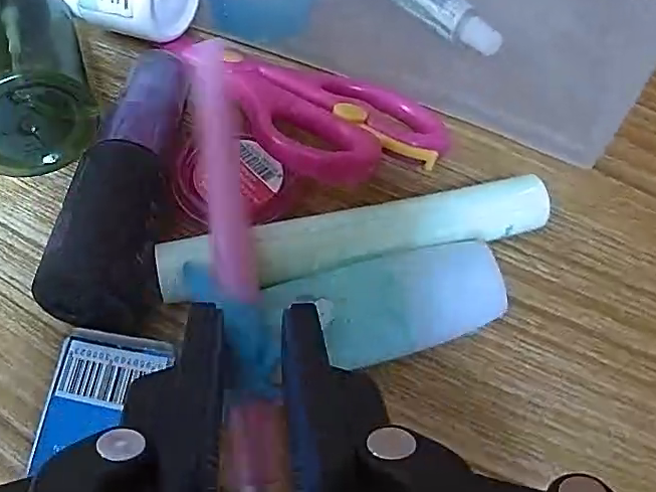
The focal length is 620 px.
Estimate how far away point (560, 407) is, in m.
0.133
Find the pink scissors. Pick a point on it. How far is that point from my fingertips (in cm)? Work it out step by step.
Where the fingertips would meet: pixel (249, 344), depth ≈ 12.9 cm
Pink scissors: pixel (348, 119), depth ≈ 17.2 cm
Ahead = object depth - fingertip depth = 17.2 - 12.9 = 4.3 cm
Right of the fingertips ≈ 2.8 cm
Down from the fingertips ≈ -5.1 cm
Straight-line distance = √(ahead² + right² + down²) = √(4.3² + 2.8² + (-5.1)²) = 7.2 cm
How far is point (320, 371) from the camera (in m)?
0.097
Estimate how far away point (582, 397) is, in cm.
13.4
